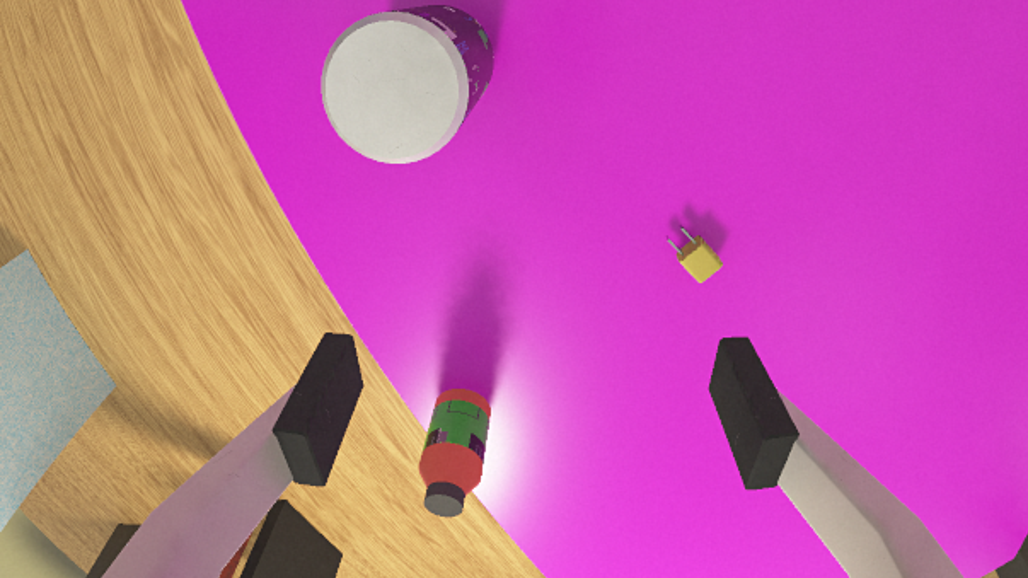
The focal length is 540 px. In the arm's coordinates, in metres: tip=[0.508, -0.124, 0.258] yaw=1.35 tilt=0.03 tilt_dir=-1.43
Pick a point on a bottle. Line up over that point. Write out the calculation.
Bottle: at (454, 450)
Spot straight below the gripper: (550, 120)
Gap right in the picture ~ -0.069 m
Gap up in the picture ~ -0.235 m
Picture right, in the arm's axes = (cos(yaw), sin(yaw)) = (cos(1.35), sin(1.35)) = (0.219, 0.976)
Picture up, in the arm's axes = (-sin(yaw), cos(yaw)) = (-0.976, 0.219)
Move = gap right * picture right + gap up * picture up = -0.069 * (0.219, 0.976) + (-0.235) * (-0.976, 0.219) = (0.214, -0.119) m
Goal = tip + move = (0.508, -0.124) + (0.214, -0.119) = (0.722, -0.243) m
Distance to move = sqrt(0.214**2 + (-0.119)**2) = 0.245 m
Already lined up (within 0.02 m)? 0.245 >= 0.02, so no
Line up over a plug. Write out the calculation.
Plug: at (698, 256)
Spot straight below the gripper: (550, 120)
Gap right in the picture ~ 0.107 m
Gap up in the picture ~ -0.092 m
Picture right, in the arm's axes = (cos(yaw), sin(yaw)) = (cos(1.35), sin(1.35)) = (0.219, 0.976)
Picture up, in the arm's axes = (-sin(yaw), cos(yaw)) = (-0.976, 0.219)
Move = gap right * picture right + gap up * picture up = 0.107 * (0.219, 0.976) + (-0.092) * (-0.976, 0.219) = (0.113, 0.084) m
Goal = tip + move = (0.508, -0.124) + (0.113, 0.084) = (0.621, -0.040) m
Distance to move = sqrt(0.113**2 + 0.084**2) = 0.141 m
Already lined up (within 0.02 m)? 0.141 >= 0.02, so no
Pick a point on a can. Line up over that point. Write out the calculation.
Can: at (406, 80)
Spot straight below the gripper: (550, 120)
Gap right in the picture ~ -0.065 m
Gap up in the picture ~ 0.045 m
Picture right, in the arm's axes = (cos(yaw), sin(yaw)) = (cos(1.35), sin(1.35)) = (0.219, 0.976)
Picture up, in the arm's axes = (-sin(yaw), cos(yaw)) = (-0.976, 0.219)
Move = gap right * picture right + gap up * picture up = -0.065 * (0.219, 0.976) + 0.045 * (-0.976, 0.219) = (-0.058, -0.054) m
Goal = tip + move = (0.508, -0.124) + (-0.058, -0.054) = (0.450, -0.178) m
Distance to move = sqrt((-0.058)**2 + (-0.054)**2) = 0.079 m
Already lined up (within 0.02 m)? 0.079 >= 0.02, so no
